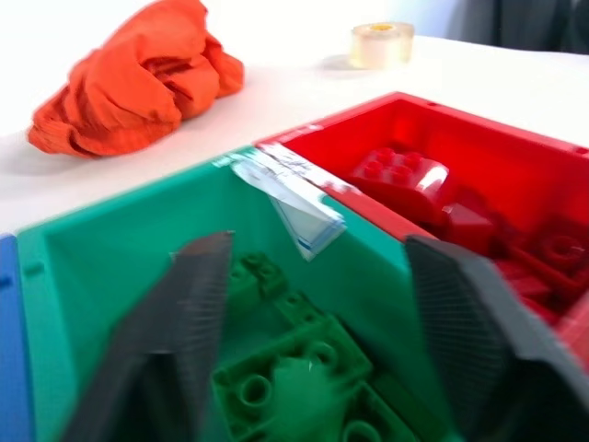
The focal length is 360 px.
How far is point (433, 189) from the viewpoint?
0.184m

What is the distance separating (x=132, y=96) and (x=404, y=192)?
12.38 inches

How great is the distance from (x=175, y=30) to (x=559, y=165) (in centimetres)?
37.0

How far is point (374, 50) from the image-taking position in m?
0.572

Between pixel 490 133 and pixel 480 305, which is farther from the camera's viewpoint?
pixel 490 133

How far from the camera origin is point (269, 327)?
0.194 meters

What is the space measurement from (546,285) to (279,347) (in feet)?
0.431

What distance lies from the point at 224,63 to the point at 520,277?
398 mm

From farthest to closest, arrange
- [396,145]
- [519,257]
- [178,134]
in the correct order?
[178,134] > [396,145] > [519,257]

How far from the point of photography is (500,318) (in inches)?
2.47

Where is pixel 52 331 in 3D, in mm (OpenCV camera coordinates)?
(-78, 36, 117)

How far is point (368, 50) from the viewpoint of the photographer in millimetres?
578

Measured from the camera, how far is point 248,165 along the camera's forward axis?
0.637ft

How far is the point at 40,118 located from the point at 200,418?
1.369ft

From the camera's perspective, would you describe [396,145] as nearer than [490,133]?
No

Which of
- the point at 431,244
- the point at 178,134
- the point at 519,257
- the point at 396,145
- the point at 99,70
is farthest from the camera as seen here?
the point at 178,134

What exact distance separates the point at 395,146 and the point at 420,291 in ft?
0.595

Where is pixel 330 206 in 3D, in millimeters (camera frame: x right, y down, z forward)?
(16, -7, 159)

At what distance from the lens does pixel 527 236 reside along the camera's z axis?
7.76 inches

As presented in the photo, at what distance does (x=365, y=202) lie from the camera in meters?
0.158

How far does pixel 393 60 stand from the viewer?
0.577 metres

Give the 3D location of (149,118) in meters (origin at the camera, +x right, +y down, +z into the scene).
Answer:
(-0.155, -0.112, 0.390)

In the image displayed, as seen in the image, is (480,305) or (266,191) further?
(266,191)
